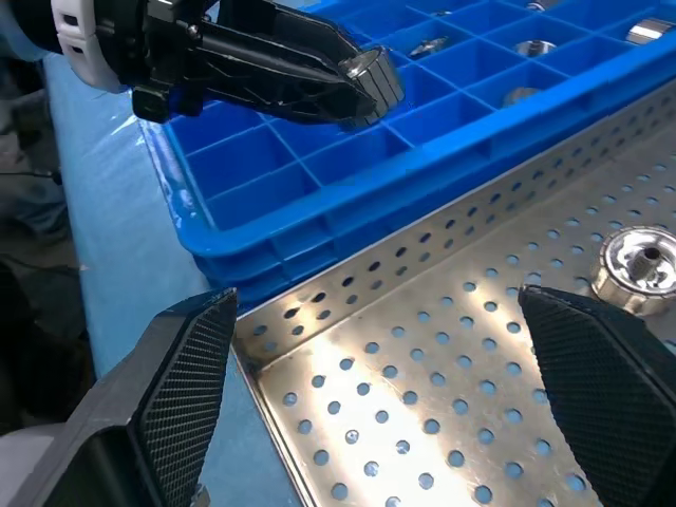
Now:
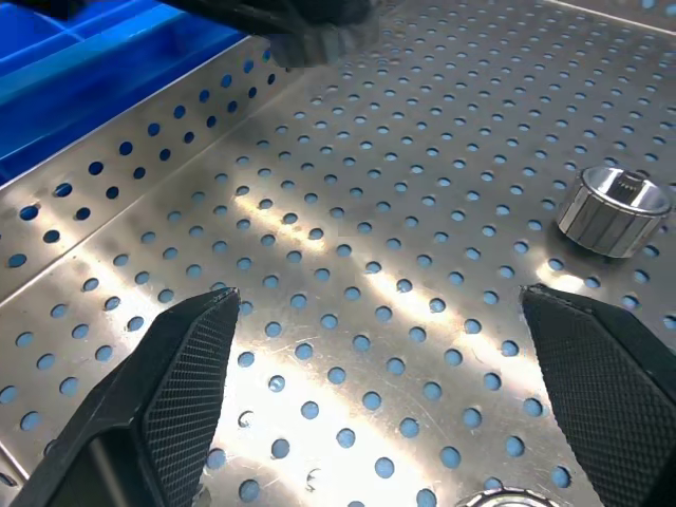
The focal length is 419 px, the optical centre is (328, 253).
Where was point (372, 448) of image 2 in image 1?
out of view
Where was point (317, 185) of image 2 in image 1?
hidden
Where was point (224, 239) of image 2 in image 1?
[493, 340]
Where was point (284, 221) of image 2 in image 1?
hidden
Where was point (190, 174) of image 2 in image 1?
[460, 264]
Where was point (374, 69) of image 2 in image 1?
[661, 184]
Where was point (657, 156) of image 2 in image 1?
out of view
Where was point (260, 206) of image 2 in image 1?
hidden
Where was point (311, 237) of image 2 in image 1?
hidden
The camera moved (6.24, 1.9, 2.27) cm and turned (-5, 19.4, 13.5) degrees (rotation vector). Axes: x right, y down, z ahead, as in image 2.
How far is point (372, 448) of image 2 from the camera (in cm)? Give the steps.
Same point in image 1: out of view, so can't triangulate
Estimated depth ~ 14.2 cm
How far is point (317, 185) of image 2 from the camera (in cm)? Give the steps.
Same point in image 1: hidden, so can't triangulate
Estimated depth ~ 21.3 cm
